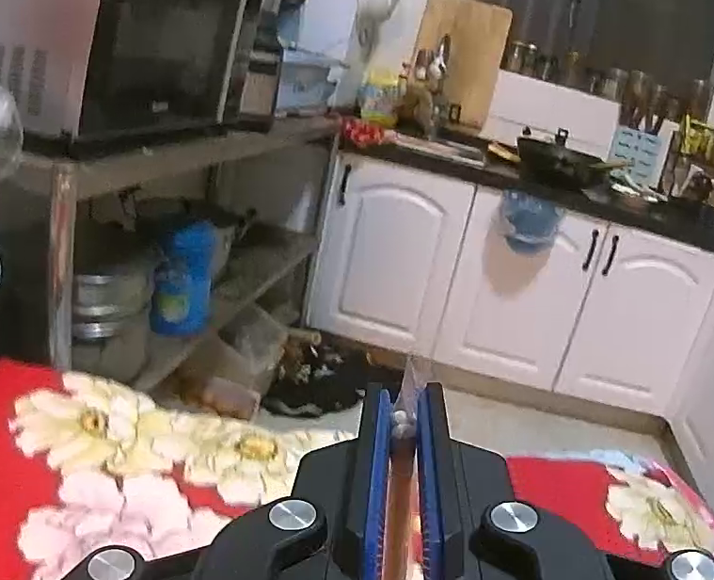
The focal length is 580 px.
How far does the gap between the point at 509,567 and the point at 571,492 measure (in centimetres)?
53.6

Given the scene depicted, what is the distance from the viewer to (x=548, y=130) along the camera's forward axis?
2.022 metres

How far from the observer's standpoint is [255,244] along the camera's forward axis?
155.5cm

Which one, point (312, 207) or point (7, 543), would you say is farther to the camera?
point (312, 207)

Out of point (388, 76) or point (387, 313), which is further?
point (388, 76)

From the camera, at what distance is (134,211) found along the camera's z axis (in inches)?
44.93

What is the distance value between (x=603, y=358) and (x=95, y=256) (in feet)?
4.942

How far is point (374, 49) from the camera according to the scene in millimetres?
2052

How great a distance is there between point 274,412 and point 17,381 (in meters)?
1.074

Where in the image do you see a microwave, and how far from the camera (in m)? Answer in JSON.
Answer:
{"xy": [138, 31], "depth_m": 0.633}

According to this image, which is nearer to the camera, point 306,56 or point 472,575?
point 472,575

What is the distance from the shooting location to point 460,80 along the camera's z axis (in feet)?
6.599

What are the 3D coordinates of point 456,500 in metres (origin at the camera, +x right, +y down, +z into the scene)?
(0.015, 0.032, 0.083)

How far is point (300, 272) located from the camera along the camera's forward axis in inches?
70.20

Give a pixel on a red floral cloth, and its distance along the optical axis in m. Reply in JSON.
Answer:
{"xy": [72, 511], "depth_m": 0.383}

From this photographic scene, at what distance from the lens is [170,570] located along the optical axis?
3.01 inches

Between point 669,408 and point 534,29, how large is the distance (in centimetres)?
151.0

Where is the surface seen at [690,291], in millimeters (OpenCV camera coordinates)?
(1018, 12, 1568)

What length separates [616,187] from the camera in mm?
1777
